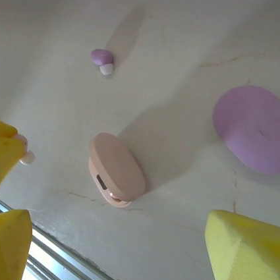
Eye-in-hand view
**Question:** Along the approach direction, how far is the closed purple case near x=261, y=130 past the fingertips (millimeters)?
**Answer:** 69 mm

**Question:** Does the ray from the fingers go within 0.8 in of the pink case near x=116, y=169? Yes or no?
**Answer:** no

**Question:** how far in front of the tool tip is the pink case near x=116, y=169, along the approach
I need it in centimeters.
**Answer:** 9.3 cm

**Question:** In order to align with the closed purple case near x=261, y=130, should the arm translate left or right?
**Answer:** right

